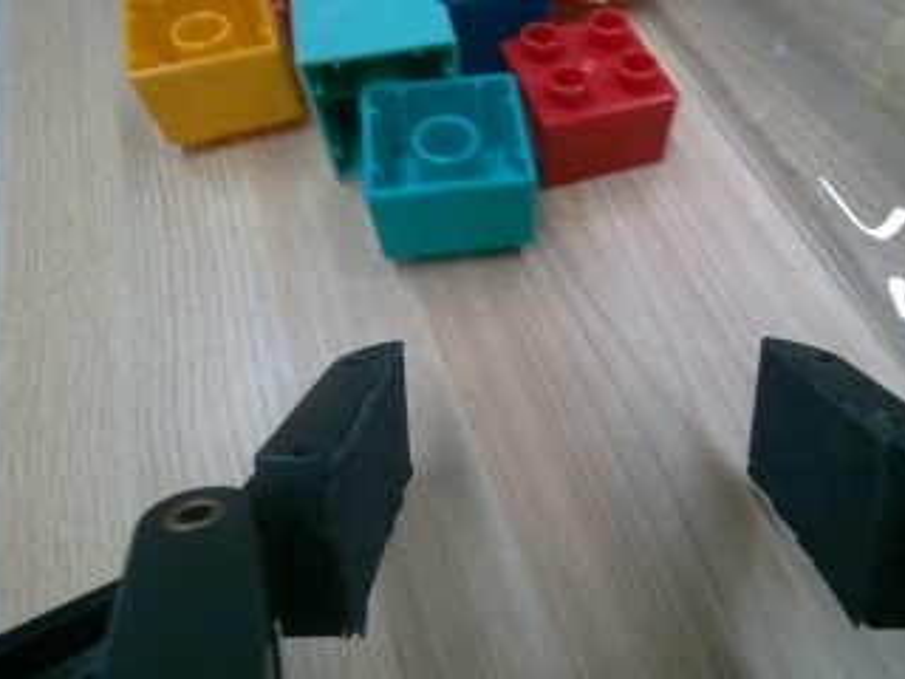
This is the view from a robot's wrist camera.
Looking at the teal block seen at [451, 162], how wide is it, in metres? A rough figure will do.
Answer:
0.03
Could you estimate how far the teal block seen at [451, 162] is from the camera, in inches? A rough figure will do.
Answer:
5
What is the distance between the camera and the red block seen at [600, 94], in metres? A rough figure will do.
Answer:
0.13
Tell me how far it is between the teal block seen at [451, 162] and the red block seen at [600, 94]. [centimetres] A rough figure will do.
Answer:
4
